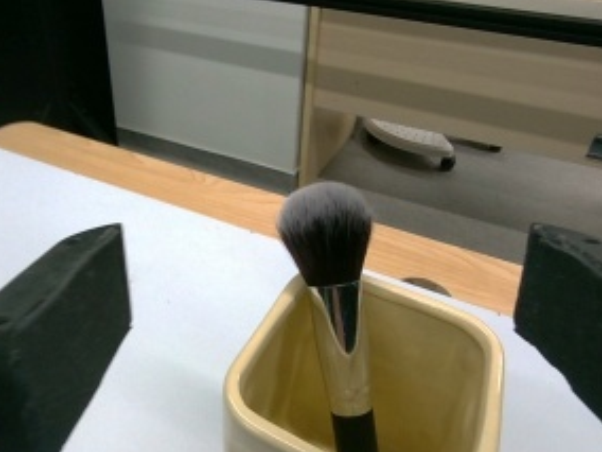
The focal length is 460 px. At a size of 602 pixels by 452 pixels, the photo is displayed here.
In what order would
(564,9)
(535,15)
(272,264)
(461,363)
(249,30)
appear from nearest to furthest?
(461,363), (272,264), (535,15), (564,9), (249,30)

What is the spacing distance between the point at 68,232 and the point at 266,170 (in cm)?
129.6

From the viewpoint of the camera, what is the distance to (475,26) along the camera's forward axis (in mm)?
880

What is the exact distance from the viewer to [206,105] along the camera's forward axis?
5.300 feet

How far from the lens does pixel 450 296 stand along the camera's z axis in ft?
1.20

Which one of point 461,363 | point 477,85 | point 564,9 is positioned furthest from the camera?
point 477,85

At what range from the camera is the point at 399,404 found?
20.5cm

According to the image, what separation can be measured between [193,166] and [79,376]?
1678 mm

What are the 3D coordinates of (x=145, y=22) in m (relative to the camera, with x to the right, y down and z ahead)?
(-0.534, -0.698, 1.539)

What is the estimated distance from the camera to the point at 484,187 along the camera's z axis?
5.801 feet

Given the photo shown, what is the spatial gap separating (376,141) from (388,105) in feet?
2.22

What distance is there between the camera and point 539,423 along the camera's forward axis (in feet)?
0.87

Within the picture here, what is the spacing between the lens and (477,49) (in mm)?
1191

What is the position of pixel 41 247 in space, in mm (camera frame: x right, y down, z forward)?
(-206, 17, 356)

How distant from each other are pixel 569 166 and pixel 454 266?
1.87m

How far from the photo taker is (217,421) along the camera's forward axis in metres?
0.25

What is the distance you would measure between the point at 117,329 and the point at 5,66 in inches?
58.92

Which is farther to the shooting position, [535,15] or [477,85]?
[477,85]

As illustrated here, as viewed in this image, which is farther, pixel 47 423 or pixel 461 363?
pixel 461 363

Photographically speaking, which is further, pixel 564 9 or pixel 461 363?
pixel 564 9

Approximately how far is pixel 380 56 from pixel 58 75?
3.263 ft

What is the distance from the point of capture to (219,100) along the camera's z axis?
5.192 ft

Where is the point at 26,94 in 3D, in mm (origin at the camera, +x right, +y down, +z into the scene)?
(-831, -398, 1347)
